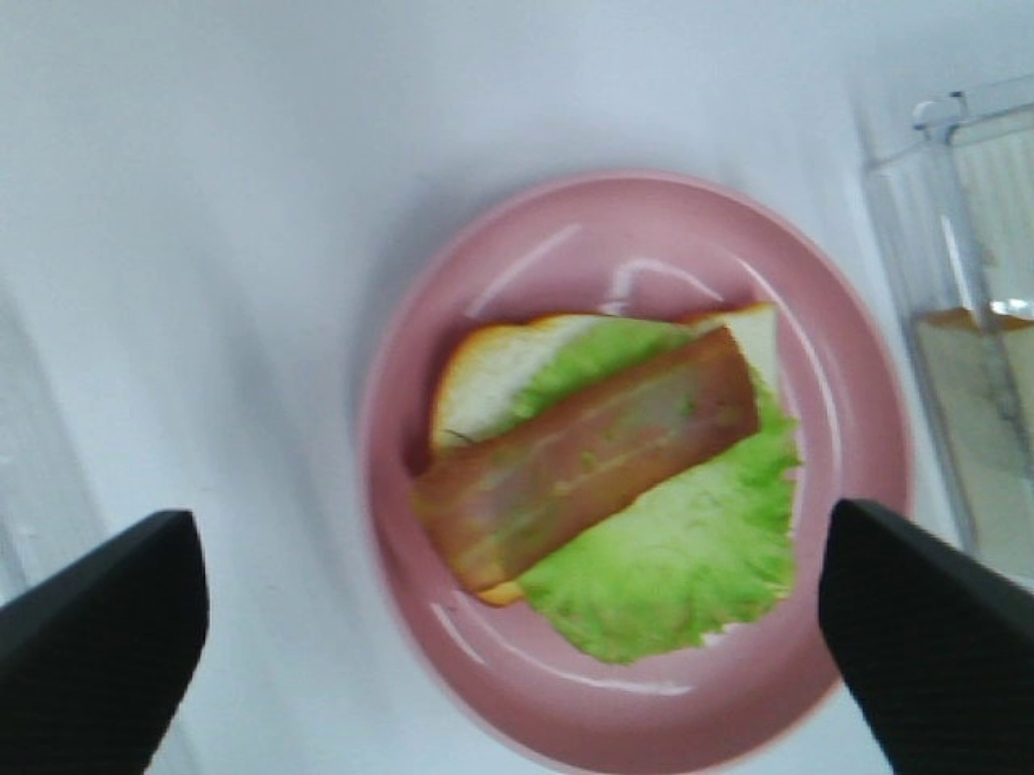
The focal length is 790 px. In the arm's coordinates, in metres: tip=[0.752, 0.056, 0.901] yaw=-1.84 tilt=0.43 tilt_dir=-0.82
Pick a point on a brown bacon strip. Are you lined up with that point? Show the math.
Brown bacon strip: at (585, 452)
Going straight down, the gripper lands at: (398, 443)
Offset right in the image ≈ 0.058 m
Offset up in the image ≈ -0.002 m
Image right, in the arm's axes = (cos(yaw), sin(yaw)) = (cos(-1.84), sin(-1.84)) = (-0.266, -0.964)
Image up, in the arm's axes = (-sin(yaw), cos(yaw)) = (0.964, -0.266)
Move = offset right · image right + offset up · image up = 0.058 · (-0.266, -0.964) + (-0.002) · (0.964, -0.266) = (-0.017, -0.055) m
New position = tip + move = (0.752, 0.056) + (-0.017, -0.055) = (0.735, 0.001) m
Length of the move = √((-0.017)² + (-0.055)²) = 0.058 m
Lined up (within 0.02 m)? 0.058 ≥ 0.02, so no
